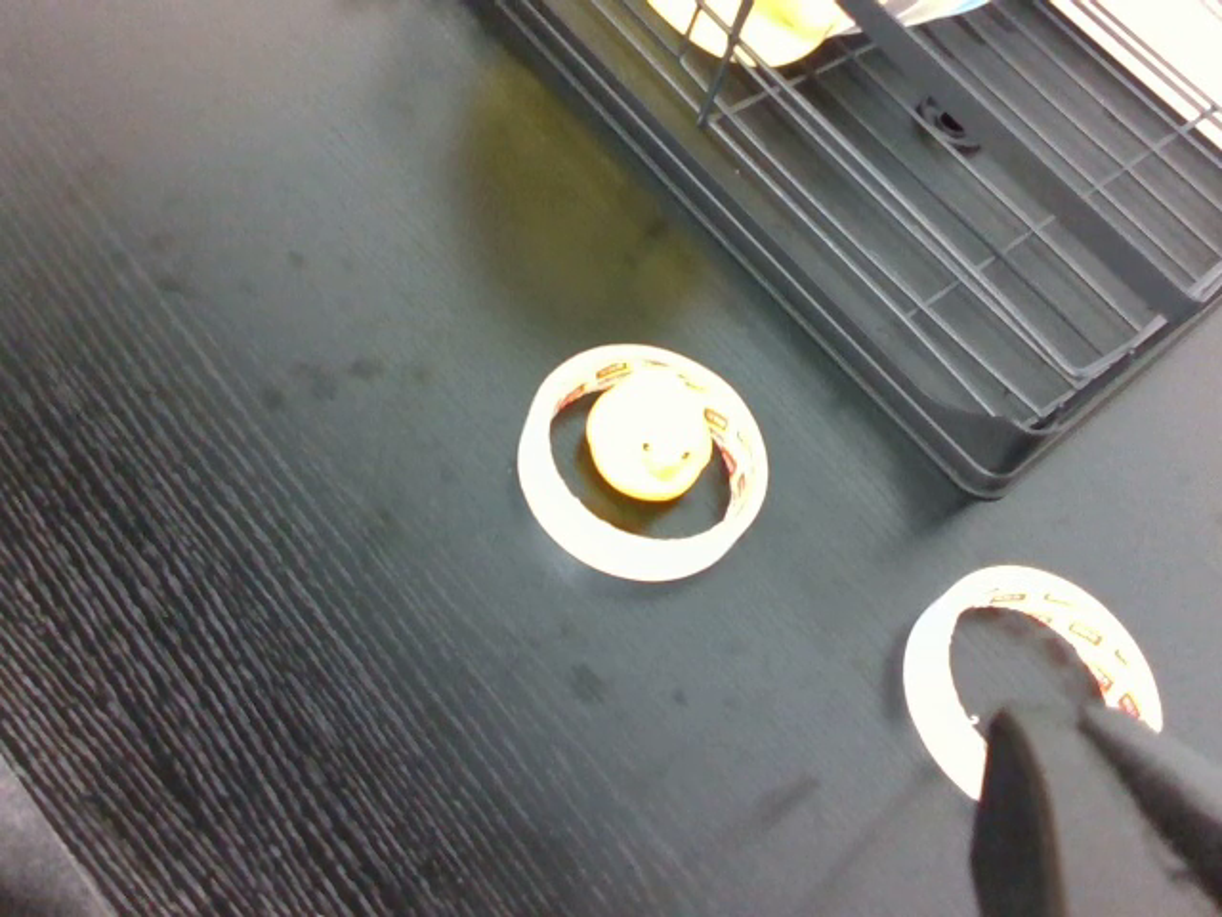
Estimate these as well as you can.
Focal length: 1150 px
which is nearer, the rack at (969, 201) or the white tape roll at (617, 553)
the white tape roll

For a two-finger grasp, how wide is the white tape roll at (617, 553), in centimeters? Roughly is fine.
9cm

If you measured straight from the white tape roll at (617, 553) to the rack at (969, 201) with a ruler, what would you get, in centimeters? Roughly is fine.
29cm

